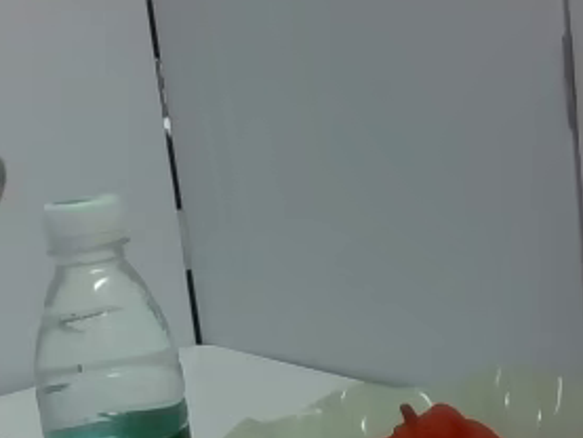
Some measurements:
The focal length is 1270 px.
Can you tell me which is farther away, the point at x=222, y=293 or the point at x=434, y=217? the point at x=222, y=293
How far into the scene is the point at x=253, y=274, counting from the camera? roughly 93.5 cm
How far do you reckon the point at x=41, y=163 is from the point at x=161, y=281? roughly 13.5 cm
